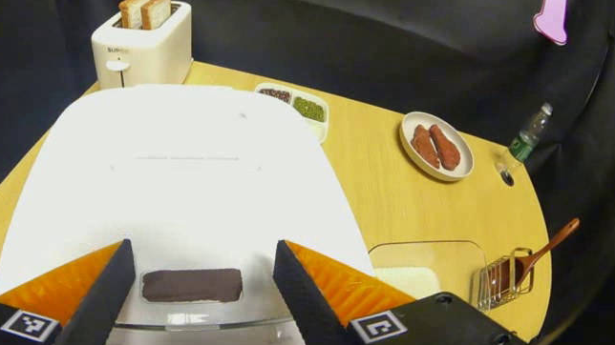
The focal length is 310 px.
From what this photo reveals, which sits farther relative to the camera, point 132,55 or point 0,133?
point 0,133

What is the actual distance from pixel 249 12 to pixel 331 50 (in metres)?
0.207

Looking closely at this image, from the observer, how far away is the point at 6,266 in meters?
0.100

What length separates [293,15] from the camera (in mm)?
565

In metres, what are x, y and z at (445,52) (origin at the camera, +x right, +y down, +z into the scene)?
(0.361, -0.302, 0.643)

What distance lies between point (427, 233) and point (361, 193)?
13.8 centimetres

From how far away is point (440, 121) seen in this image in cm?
65.3

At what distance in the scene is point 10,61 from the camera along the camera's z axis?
37.1cm

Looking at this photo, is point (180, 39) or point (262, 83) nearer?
point (180, 39)

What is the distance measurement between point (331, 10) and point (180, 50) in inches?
13.67

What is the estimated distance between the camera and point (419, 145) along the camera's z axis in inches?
23.01

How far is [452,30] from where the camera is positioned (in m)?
0.599

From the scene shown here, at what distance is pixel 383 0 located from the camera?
0.553 m

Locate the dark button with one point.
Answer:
(191, 284)

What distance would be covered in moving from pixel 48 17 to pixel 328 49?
66.1 centimetres

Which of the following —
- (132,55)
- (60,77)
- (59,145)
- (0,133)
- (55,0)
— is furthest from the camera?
(60,77)

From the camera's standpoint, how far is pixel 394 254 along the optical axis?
0.416 meters

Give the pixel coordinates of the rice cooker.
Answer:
(178, 179)

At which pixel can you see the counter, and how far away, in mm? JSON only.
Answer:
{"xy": [428, 206], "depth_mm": 503}

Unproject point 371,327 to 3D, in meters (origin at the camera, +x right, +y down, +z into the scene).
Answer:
(0.024, 0.056, 0.085)
